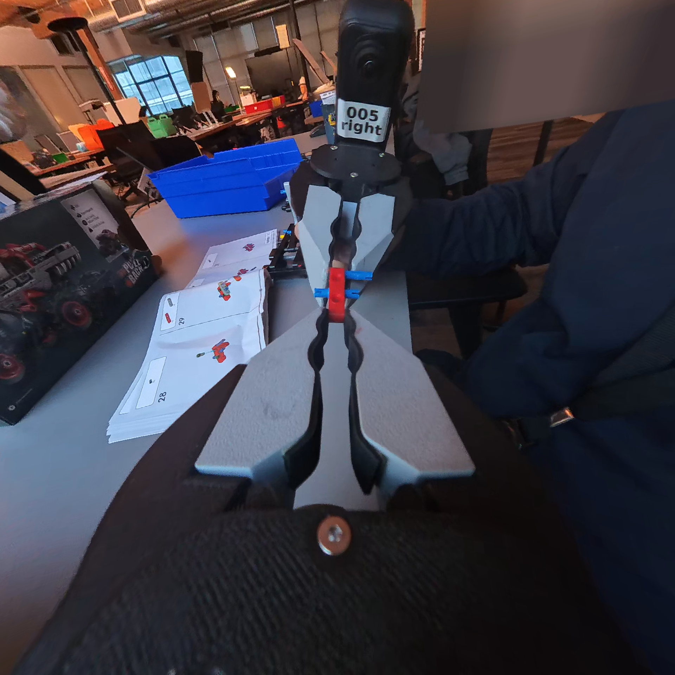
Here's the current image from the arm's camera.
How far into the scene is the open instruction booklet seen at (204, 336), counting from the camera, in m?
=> 0.296 m
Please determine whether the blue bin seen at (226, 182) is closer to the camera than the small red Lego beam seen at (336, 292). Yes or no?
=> No
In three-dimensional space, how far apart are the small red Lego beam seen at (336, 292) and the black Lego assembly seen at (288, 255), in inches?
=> 10.7 in
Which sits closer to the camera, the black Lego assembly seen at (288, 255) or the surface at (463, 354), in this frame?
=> The black Lego assembly seen at (288, 255)
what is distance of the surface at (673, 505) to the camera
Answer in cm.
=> 12.9 cm
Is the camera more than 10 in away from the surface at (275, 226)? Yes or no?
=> Yes
